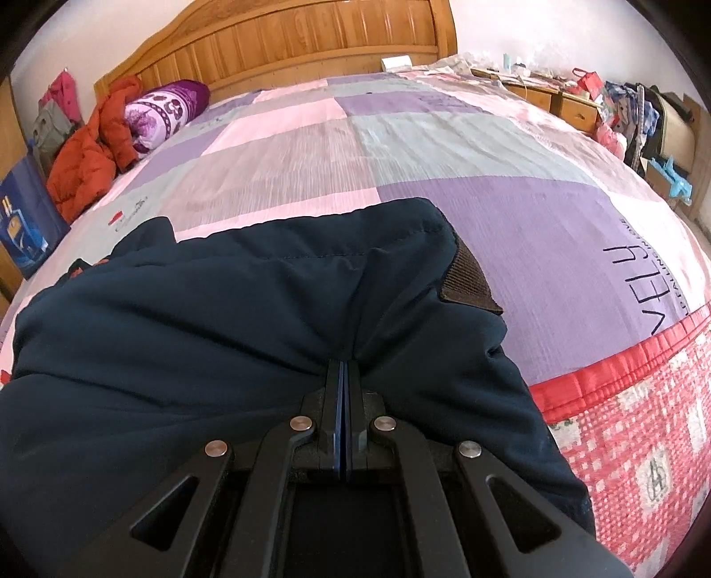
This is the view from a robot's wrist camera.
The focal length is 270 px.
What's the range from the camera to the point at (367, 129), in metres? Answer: About 0.370m.
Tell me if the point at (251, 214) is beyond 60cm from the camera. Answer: no
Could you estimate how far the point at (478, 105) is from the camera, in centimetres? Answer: Approximately 47.1cm.
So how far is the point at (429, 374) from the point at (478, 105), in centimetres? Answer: That's roughly 67.0cm.
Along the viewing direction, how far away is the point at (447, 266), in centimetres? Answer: 13.7cm or so.
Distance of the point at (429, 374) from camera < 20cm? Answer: yes
